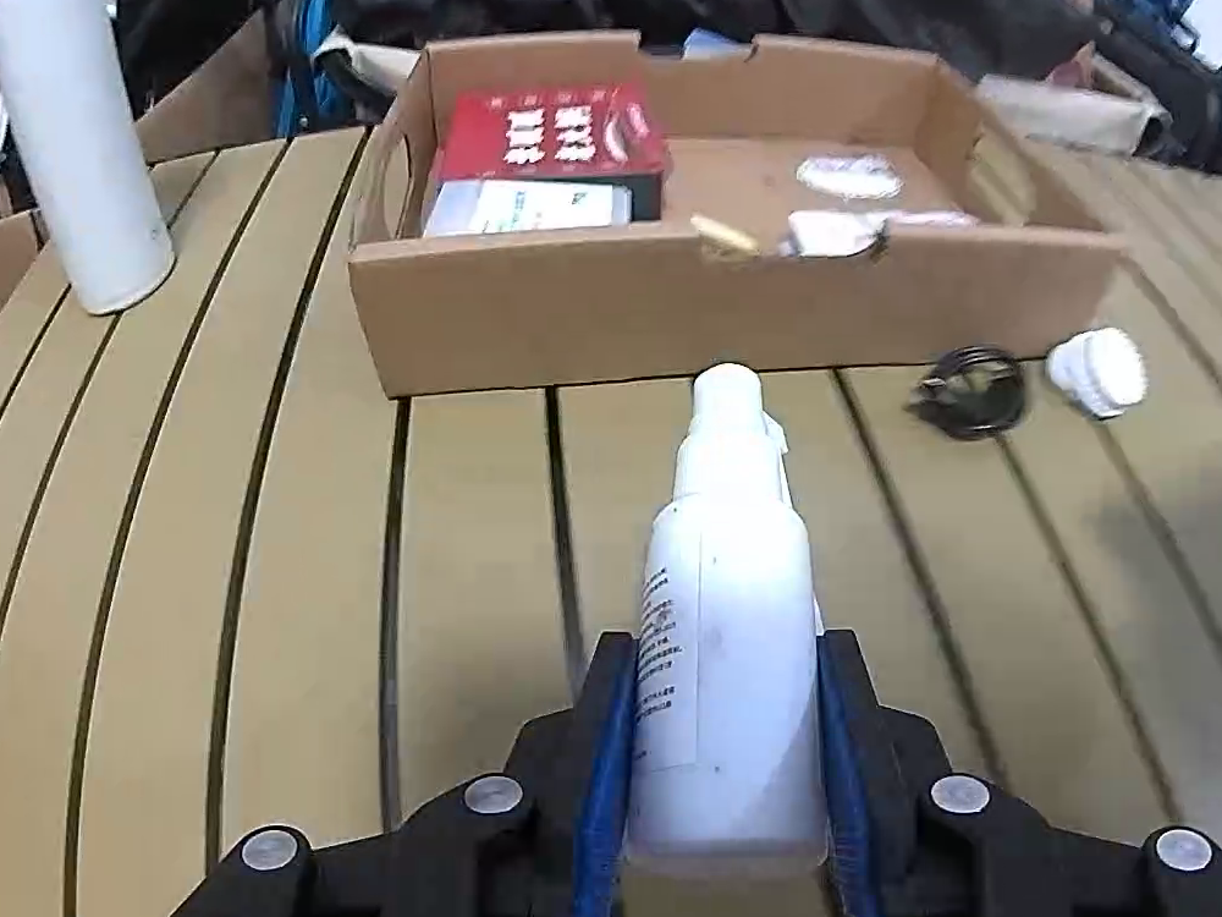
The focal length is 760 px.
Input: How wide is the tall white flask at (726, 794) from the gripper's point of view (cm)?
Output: Just about 2.7 centimeters.
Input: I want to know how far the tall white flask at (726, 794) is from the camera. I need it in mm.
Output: Approximately 92 millimeters.
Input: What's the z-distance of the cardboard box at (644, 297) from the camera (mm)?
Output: It's 256 millimeters away.
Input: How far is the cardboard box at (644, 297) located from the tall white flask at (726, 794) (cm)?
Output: Close to 19.4 centimeters.
